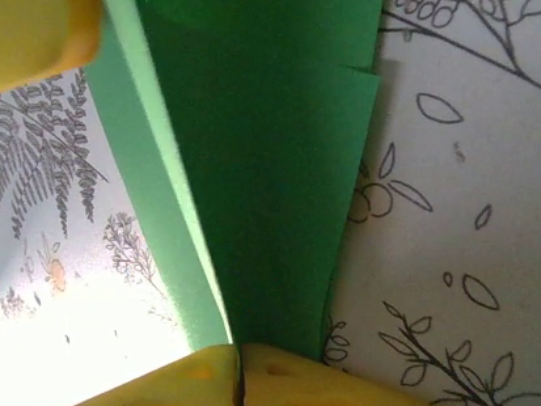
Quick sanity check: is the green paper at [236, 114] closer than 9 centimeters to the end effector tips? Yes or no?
yes
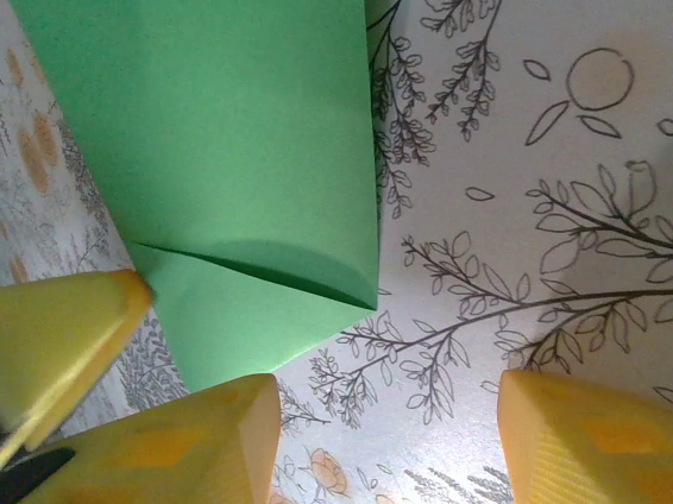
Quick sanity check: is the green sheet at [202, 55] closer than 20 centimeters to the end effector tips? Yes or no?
yes
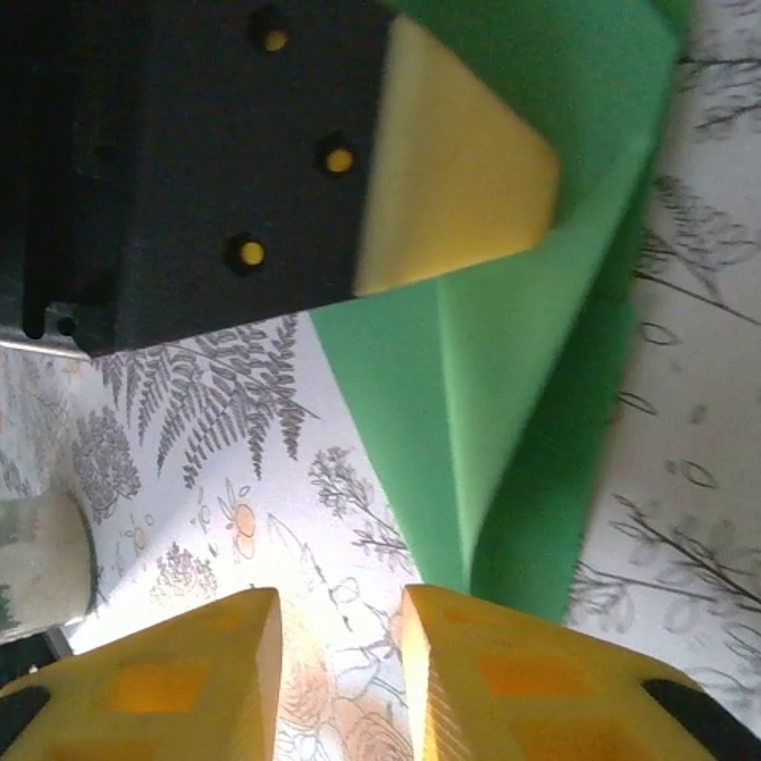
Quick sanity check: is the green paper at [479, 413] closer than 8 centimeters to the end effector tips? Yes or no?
yes
